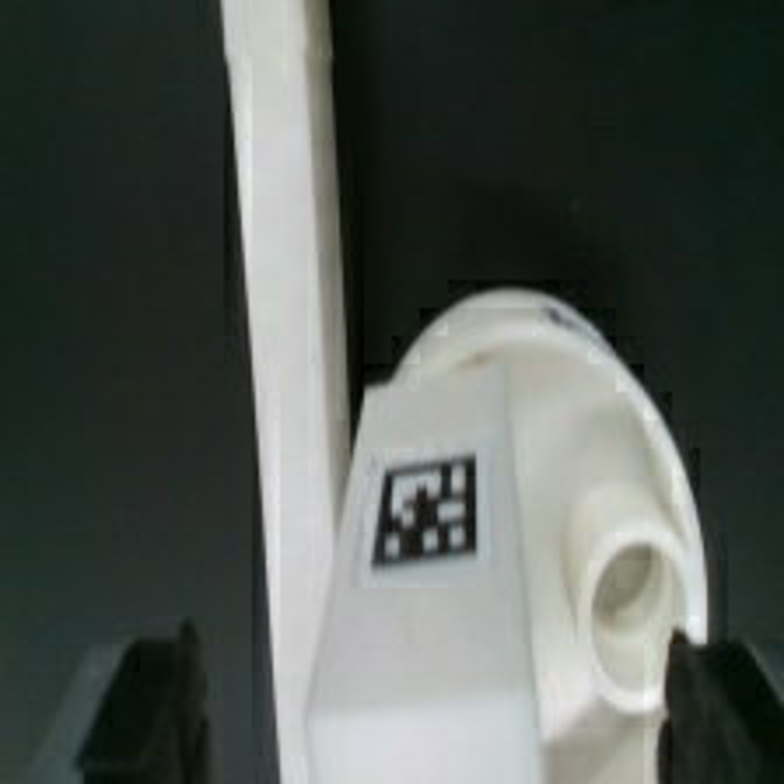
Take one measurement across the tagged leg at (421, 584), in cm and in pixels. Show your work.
Actual span ~ 3.4 cm
Opposite edges: (332, 594), (524, 573)
Span in the image = sqrt((524 - 332)**2 + (594 - 573)**2) = 193 px
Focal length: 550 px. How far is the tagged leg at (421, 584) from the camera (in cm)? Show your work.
Distance = focal length * actual span / span in the image = 550 * 3.4 / 193 = 9.7 cm
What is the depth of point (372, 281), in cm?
17.8
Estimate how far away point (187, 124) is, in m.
0.178
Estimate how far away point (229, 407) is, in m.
0.190
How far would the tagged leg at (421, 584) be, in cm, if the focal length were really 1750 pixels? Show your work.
Distance = focal length * actual span / span in the image = 1750 * 3.4 / 193 = 30.8 cm
